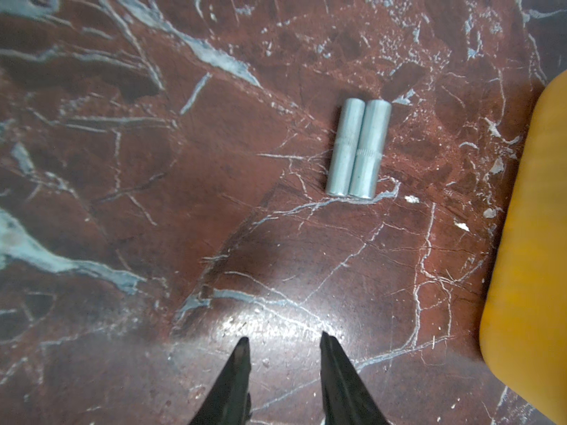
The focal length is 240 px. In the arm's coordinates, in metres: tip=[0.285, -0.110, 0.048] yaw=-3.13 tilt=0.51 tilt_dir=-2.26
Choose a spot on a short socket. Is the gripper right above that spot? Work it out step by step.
Short socket: at (378, 108)
Going straight down, the gripper lands at: (265, 306)
Error right in the image ≈ 0.057 m
Error up in the image ≈ 0.096 m
Image right, in the arm's axes = (cos(yaw), sin(yaw)) = (cos(-3.13), sin(-3.13)) = (-1.000, -0.012)
Image up, in the arm's axes = (-sin(yaw), cos(yaw)) = (0.012, -1.000)
Move = error right * image right + error up * image up = 0.057 * (-1.000, -0.012) + 0.096 * (0.012, -1.000) = (-0.056, -0.097) m
New position = tip + move = (0.285, -0.110) + (-0.056, -0.097) = (0.229, -0.207) m
Distance to move = sqrt((-0.056)^2 + (-0.097)^2) = 0.112 m
Lined up (within 0.02 m)? 0.112 >= 0.02, so no
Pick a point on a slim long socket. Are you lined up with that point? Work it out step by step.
Slim long socket: at (354, 105)
Going straight down, the gripper lands at: (265, 306)
Error right in the image ≈ 0.045 m
Error up in the image ≈ 0.097 m
Image right, in the arm's axes = (cos(yaw), sin(yaw)) = (cos(-3.13), sin(-3.13)) = (-1.000, -0.012)
Image up, in the arm's axes = (-sin(yaw), cos(yaw)) = (0.012, -1.000)
Move = error right * image right + error up * image up = 0.045 * (-1.000, -0.012) + 0.097 * (0.012, -1.000) = (-0.044, -0.098) m
New position = tip + move = (0.285, -0.110) + (-0.044, -0.098) = (0.241, -0.208) m
Distance to move = sqrt((-0.044)^2 + (-0.098)^2) = 0.107 m
Lined up (within 0.02 m)? 0.107 >= 0.02, so no
